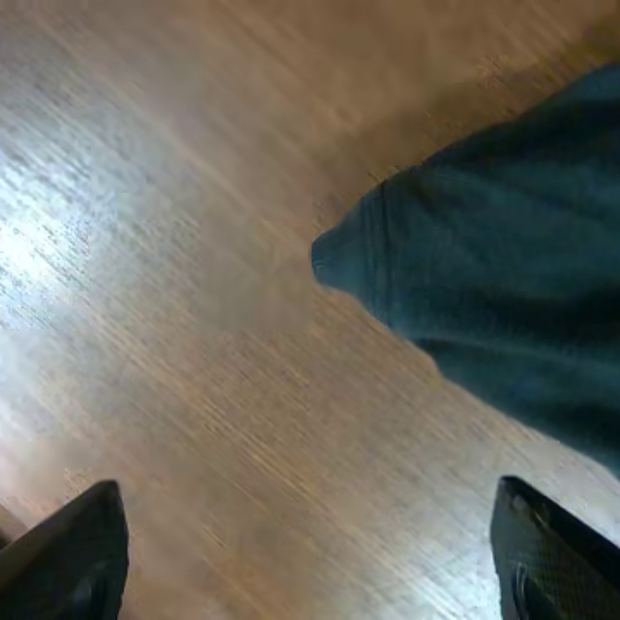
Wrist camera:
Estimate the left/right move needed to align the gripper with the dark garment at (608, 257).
right 8.0 centimetres

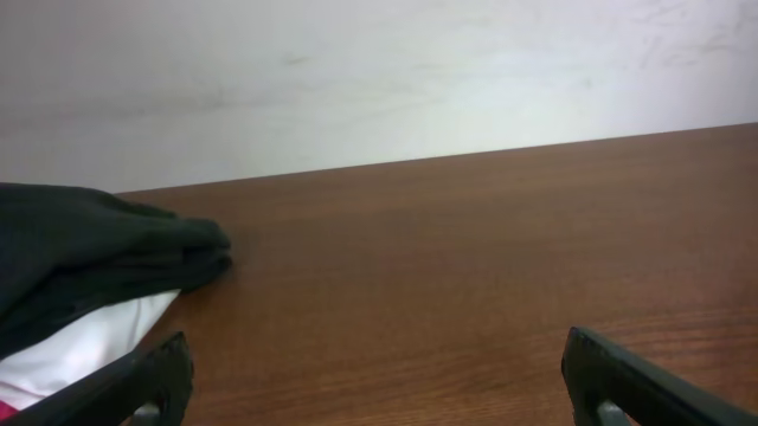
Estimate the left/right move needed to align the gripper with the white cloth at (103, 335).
left 20.6 centimetres

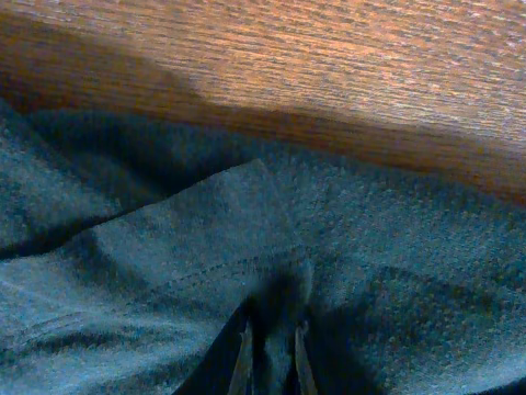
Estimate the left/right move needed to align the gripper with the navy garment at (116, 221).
left 4.0 centimetres

